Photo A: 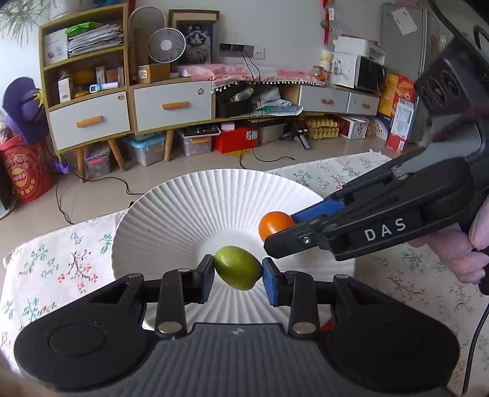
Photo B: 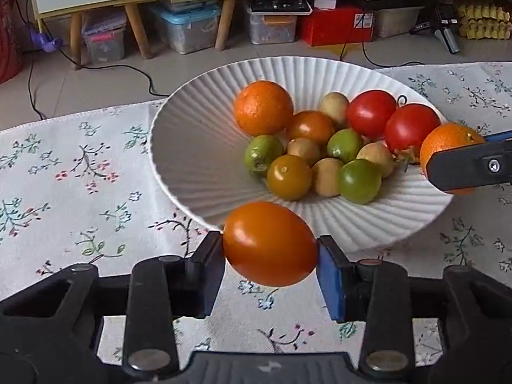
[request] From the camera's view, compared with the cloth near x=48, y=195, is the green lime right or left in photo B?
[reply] right
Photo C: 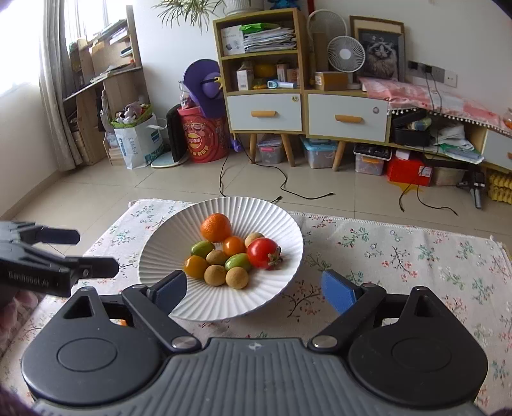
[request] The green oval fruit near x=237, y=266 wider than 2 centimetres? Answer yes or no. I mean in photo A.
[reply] yes
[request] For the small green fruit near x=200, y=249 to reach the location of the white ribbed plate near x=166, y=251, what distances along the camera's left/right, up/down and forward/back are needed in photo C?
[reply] left by 5.0 centimetres, down by 0.5 centimetres, forward by 0.8 centimetres
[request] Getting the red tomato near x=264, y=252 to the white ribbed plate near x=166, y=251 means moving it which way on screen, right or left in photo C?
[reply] left
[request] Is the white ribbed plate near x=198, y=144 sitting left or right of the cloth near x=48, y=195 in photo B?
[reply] right
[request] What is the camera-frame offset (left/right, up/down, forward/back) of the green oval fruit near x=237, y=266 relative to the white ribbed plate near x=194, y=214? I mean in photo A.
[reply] right by 4.5 centimetres, down by 3.0 centimetres, back by 9.9 centimetres
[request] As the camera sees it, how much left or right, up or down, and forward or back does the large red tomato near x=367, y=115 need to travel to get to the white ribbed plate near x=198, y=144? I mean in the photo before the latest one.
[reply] left by 11.6 centimetres, down by 2.1 centimetres, back by 0.5 centimetres
